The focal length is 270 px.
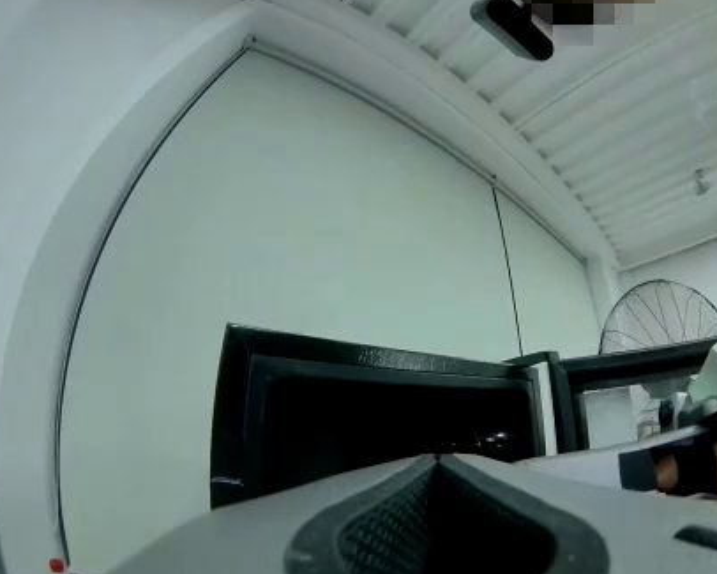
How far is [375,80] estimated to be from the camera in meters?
1.387

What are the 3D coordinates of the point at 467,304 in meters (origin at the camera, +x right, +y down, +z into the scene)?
(0.510, 0.077, 1.190)

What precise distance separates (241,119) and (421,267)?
38.48 inches

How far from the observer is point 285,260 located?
2.937ft

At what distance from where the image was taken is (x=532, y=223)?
1.975 m

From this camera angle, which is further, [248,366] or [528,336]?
[528,336]

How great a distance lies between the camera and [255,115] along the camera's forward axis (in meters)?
1.072

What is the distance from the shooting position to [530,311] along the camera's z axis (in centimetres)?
145.6

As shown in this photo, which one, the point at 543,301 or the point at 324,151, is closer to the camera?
the point at 324,151

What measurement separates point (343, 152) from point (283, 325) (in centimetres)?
83.8

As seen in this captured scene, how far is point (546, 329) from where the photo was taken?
148.1 centimetres

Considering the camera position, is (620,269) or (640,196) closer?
(640,196)

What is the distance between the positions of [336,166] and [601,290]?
2.988 m

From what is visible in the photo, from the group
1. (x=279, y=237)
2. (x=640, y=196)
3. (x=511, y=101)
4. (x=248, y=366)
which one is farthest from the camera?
(x=640, y=196)

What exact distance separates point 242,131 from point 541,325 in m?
1.916

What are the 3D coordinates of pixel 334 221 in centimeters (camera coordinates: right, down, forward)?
(-9.3, -24.8, 103.7)

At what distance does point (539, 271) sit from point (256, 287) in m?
1.883

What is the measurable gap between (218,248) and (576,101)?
7.766ft

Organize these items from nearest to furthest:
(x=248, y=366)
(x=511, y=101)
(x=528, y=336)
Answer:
(x=248, y=366)
(x=528, y=336)
(x=511, y=101)

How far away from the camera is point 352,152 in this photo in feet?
4.038

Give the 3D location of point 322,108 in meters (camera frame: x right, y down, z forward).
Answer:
(-0.213, -0.883, 1.265)

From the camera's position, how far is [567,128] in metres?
1.564

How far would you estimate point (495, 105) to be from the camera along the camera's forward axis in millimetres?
1612
